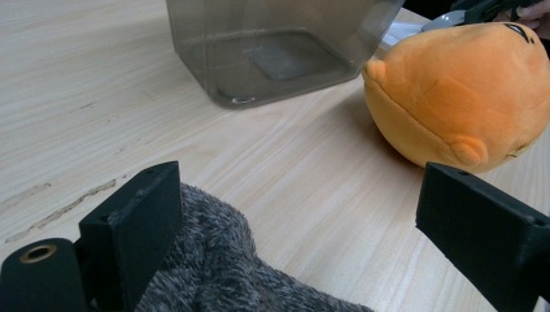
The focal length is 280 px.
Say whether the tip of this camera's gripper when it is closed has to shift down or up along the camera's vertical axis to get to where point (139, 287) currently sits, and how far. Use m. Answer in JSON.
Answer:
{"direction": "down", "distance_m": 0.025}

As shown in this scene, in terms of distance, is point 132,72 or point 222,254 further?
point 132,72

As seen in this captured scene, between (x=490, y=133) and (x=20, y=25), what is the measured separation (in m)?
0.428

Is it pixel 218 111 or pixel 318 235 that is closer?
pixel 318 235

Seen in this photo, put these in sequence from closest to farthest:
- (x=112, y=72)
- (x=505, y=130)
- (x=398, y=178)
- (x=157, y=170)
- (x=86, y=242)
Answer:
(x=86, y=242) → (x=157, y=170) → (x=505, y=130) → (x=398, y=178) → (x=112, y=72)

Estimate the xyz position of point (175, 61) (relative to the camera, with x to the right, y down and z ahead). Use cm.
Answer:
(-10.2, -9.7, 29.0)

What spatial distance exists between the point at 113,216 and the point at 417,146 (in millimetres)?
206

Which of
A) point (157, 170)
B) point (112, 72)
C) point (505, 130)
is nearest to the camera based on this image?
point (157, 170)

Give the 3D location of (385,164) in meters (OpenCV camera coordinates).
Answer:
(0.097, 0.007, 0.245)

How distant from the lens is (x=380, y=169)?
0.789 ft

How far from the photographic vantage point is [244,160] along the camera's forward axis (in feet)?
0.721

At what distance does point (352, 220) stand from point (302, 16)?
0.513ft

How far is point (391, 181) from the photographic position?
233 millimetres

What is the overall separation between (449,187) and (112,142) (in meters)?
0.214

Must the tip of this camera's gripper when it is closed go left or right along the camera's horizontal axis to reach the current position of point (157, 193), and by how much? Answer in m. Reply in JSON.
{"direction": "left", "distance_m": 0.042}

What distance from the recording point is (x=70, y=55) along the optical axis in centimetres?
26.7

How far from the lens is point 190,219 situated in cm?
15.6

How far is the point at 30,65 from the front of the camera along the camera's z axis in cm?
24.7

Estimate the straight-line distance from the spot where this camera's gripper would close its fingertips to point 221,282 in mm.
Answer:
60

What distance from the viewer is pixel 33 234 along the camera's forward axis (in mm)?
156

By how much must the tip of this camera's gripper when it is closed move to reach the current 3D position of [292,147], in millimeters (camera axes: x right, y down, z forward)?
(5, -15, 125)

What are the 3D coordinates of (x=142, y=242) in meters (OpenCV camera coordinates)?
(-0.033, 0.021, 0.070)

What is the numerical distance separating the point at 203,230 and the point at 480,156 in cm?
18.2

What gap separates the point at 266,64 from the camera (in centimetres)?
23.2

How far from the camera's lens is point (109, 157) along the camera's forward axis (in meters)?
0.199

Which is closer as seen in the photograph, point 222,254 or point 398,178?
point 222,254

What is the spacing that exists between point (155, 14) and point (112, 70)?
0.129m
